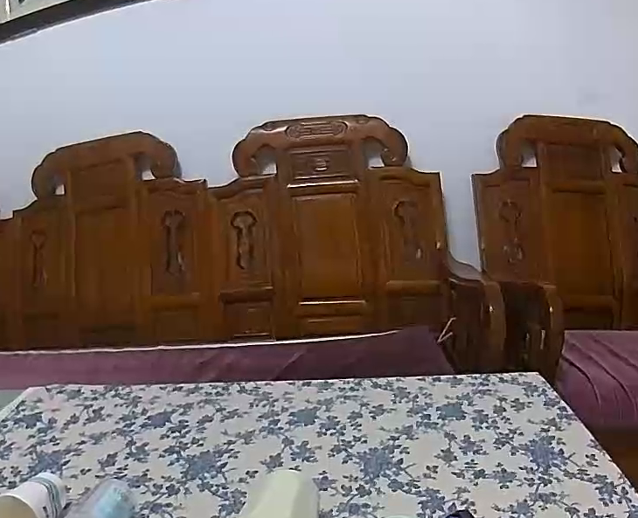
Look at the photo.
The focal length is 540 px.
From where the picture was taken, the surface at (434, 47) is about one hundred fifty-nine centimetres away.
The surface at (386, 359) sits one hundred thirty-three centimetres from the camera.
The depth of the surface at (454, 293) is one hundred thirty-five centimetres.
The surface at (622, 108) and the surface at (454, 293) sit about ninety-five centimetres from each other.
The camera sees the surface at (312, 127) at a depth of one hundred sixty-two centimetres.
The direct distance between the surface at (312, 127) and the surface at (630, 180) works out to one hundred four centimetres.
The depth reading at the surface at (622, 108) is one hundred fifty-six centimetres.
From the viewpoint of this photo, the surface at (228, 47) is one hundred sixty-two centimetres away.
